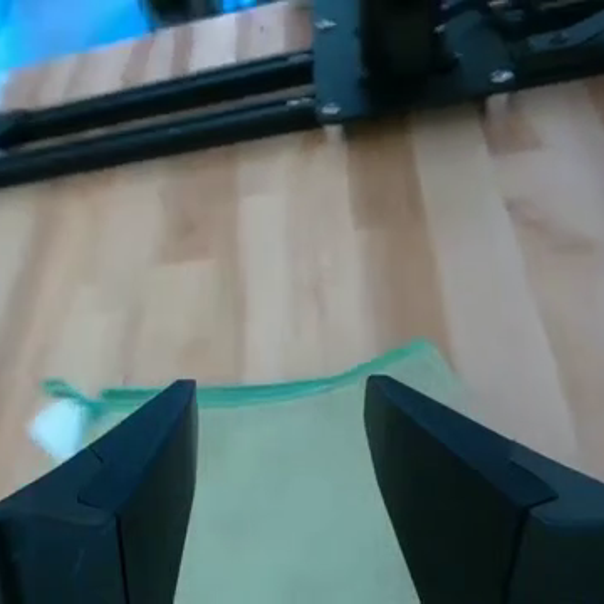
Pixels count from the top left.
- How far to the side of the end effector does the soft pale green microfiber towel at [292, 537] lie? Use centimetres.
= right 1.9
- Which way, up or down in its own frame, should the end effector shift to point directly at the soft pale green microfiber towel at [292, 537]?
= down
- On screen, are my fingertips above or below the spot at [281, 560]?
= above
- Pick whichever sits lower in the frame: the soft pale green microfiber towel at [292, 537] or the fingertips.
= the soft pale green microfiber towel at [292, 537]
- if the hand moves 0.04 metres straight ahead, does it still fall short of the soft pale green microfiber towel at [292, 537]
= yes
